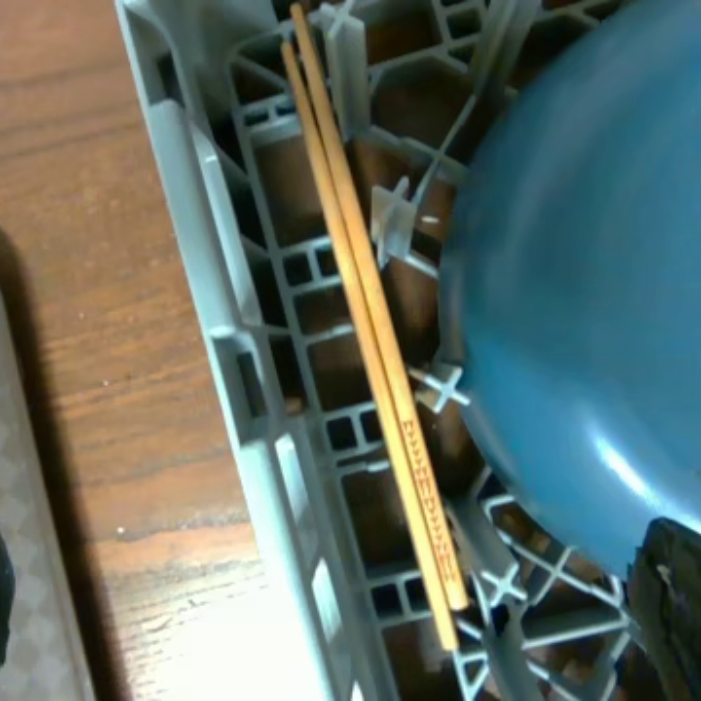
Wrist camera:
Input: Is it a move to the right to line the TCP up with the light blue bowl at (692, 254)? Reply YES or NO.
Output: YES
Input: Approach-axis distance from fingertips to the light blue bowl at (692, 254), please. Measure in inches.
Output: 3.2
